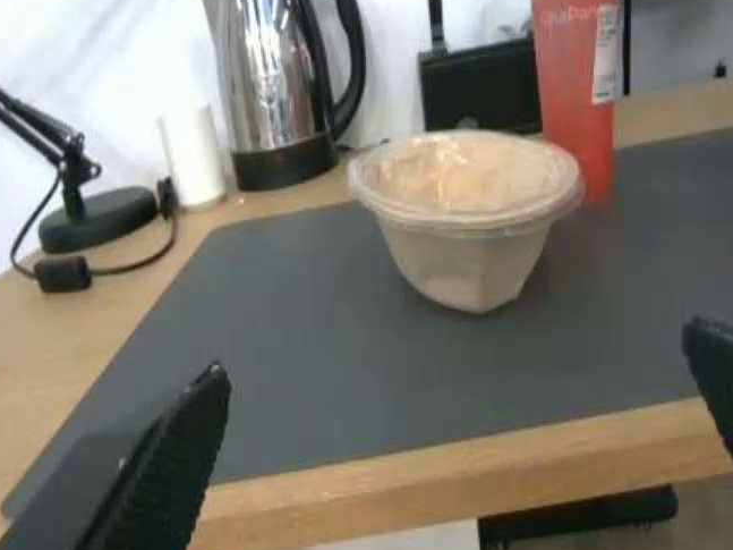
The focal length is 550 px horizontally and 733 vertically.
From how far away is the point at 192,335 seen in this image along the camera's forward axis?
434 millimetres

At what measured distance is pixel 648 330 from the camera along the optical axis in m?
0.312

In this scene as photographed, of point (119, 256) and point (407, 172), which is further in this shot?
point (119, 256)

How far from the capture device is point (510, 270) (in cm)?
34.3

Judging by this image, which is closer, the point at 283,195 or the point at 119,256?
the point at 119,256

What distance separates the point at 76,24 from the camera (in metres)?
0.900

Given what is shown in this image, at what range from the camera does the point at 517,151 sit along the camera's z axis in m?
0.438

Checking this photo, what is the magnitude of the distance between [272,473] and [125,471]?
0.654 ft

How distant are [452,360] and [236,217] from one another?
0.438 meters

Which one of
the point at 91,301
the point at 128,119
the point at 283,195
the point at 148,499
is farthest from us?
the point at 128,119

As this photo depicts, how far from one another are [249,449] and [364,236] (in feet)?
0.892

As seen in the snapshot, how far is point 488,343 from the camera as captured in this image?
337 mm

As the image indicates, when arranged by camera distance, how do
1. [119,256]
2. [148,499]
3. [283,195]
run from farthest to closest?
[283,195] > [119,256] > [148,499]

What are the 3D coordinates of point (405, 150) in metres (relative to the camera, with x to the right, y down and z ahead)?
(0.036, -0.081, 0.487)

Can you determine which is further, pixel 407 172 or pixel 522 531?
pixel 522 531

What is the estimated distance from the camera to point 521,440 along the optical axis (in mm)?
256

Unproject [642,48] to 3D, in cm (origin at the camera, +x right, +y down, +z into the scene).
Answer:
(148.4, -90.7, 288.8)

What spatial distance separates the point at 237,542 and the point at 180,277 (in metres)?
0.326

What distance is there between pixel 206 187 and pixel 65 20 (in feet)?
1.172

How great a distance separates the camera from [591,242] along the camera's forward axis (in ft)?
1.406

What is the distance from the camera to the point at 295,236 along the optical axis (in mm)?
585

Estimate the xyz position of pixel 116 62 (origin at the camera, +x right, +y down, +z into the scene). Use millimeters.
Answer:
(-390, -249, 914)

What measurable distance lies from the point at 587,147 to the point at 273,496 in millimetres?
358
